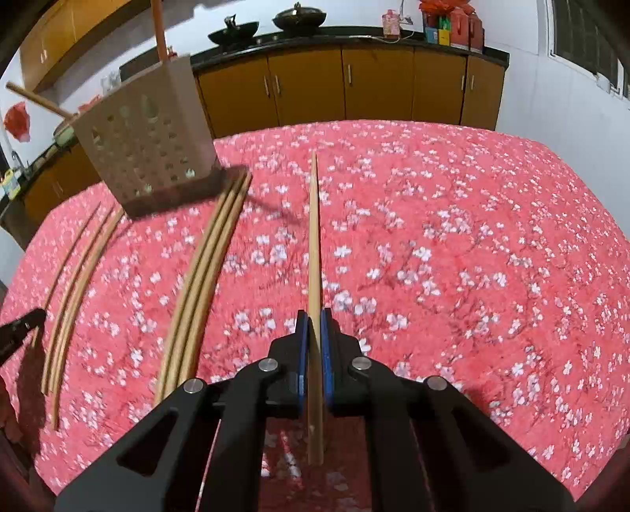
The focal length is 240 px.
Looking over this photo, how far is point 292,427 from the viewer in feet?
0.32

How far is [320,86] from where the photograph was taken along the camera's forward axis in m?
1.07

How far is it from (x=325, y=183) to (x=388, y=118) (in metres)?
1.34

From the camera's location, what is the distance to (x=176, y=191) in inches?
8.39

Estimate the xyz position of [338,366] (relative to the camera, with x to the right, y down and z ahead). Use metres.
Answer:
(0.008, 0.038, 0.078)

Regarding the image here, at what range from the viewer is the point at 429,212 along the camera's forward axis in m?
0.18

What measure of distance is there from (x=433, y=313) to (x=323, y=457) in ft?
0.32

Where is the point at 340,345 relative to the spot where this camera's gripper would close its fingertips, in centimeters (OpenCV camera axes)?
(0.9, -0.1, -3.8)

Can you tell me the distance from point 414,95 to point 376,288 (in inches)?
57.83

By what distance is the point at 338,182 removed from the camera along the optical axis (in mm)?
216

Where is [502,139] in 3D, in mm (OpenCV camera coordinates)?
(326, -202, 291)

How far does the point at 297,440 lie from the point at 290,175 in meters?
0.22

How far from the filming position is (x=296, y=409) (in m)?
0.06

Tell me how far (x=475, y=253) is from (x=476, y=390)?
98mm

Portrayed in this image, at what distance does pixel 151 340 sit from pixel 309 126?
32.0cm

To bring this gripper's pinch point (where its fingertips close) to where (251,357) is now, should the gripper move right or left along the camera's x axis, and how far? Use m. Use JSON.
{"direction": "left", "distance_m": 0.036}

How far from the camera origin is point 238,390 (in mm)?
64

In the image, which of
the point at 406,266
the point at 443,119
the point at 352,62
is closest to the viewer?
the point at 406,266

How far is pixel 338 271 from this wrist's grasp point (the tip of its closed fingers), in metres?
0.04

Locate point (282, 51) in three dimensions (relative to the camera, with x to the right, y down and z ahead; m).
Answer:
(-0.159, -1.020, 0.883)

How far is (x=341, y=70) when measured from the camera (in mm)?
998

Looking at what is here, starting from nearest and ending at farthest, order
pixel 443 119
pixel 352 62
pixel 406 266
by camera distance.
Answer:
1. pixel 406 266
2. pixel 352 62
3. pixel 443 119

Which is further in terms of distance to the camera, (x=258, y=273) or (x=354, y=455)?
(x=258, y=273)

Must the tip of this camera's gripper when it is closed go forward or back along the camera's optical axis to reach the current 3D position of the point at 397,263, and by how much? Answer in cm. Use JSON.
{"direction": "forward", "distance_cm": 2.3}

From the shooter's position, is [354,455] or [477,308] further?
[477,308]

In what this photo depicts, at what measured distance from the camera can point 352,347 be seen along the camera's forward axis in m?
0.09

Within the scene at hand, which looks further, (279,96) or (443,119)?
(443,119)
